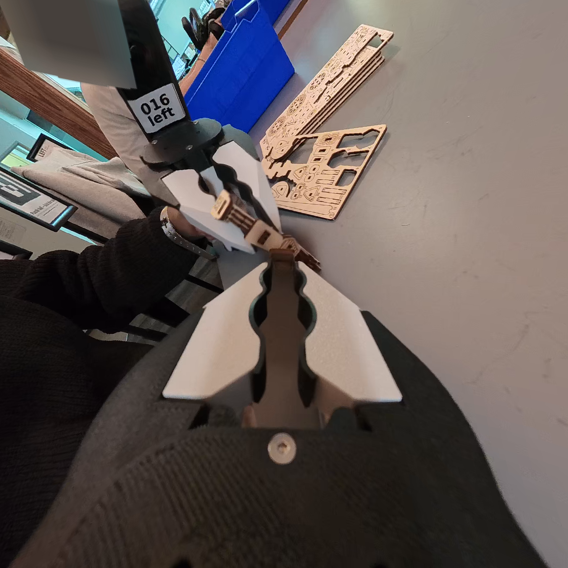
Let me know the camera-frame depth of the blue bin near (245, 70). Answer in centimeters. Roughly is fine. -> ~39 centimeters
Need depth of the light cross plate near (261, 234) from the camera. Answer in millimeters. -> ~143 millimeters
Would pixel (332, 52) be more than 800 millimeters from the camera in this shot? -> no
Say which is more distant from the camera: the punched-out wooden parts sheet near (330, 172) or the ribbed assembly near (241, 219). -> the punched-out wooden parts sheet
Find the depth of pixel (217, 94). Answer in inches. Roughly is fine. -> ~16 inches
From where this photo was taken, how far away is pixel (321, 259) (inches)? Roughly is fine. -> ~8 inches
